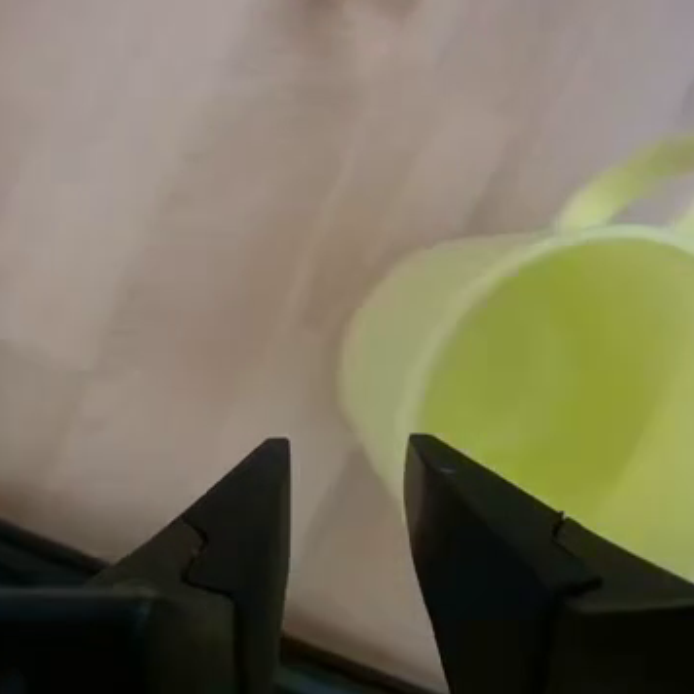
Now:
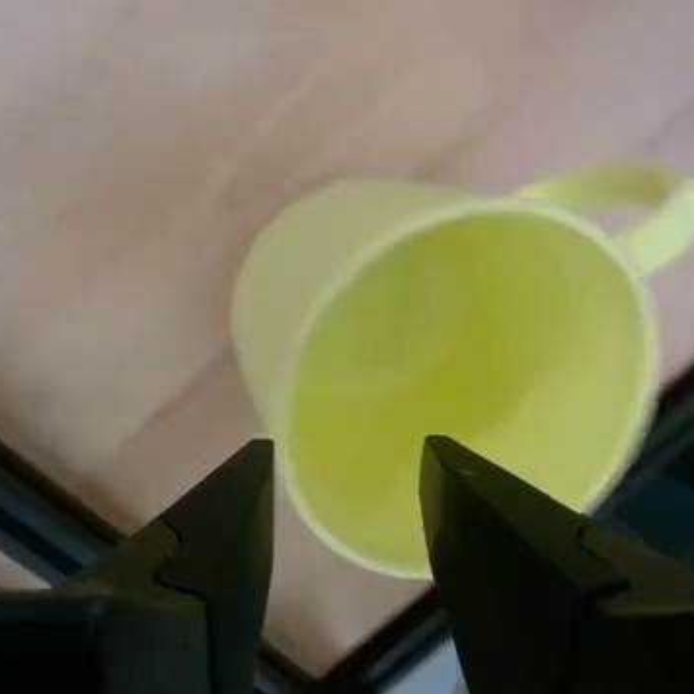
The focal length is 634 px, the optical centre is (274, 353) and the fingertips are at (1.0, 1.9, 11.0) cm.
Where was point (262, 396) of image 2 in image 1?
[389, 478]
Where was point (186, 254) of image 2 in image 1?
[290, 374]
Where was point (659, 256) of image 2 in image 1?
out of view
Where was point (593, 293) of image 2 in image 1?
[686, 294]
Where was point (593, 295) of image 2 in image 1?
[687, 296]
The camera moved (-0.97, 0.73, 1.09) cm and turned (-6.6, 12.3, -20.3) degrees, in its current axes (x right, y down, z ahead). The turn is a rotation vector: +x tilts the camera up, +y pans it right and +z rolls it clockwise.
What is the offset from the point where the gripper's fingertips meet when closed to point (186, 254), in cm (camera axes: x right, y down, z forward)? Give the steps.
In image 1: (290, 374)
Lens distortion: small
Without the rotation = (290, 374) rotated by (6.6, -12.3, 20.3) degrees = (160, 282)
Disparity in y = 282 - 254 = 28 px
Pixels from centre = 282 - 353 = -71 px
Depth = (focal length * move down - pixels from centre * move ahead) / disparity = (634 * 0.73 - (-71) * 1.09) / 28 = (462.82 - (-77.39)) / 28 = 540.21 / 28 = 19.3 cm
Right of the camera = (x - centre x) * depth / focal length = (186 - 274) * 19.3 / 634 = -2.7 cm
Down from the camera = (y - centre y) * depth / focal length = (254 - 353) * 19.3 / 634 = -3.0 cm
Offset = (right, down, depth) - fingertips = (-2.7, -3.0, 19.3) - (1.0, 1.9, 11.0) = (-3.7, -4.9, 8.3) cm
Would the fingertips close on that exact spot? no
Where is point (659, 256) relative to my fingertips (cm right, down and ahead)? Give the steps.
In image 1: out of view, so can't triangulate
Depth ≈ 14.0 cm
Right of the camera = (x - centre x) * depth / focal length = (659 - 274) * 14.0 / 634 = 8.5 cm
Down from the camera = (y - centre y) * depth / focal length = (256 - 353) * 14.0 / 634 = -2.1 cm
Offset = (right, down, depth) - fingertips = (8.5, -2.1, 14.0) - (1.0, 1.9, 11.0) = (7.5, -4.0, 3.0) cm
Would the fingertips close on that exact spot? no
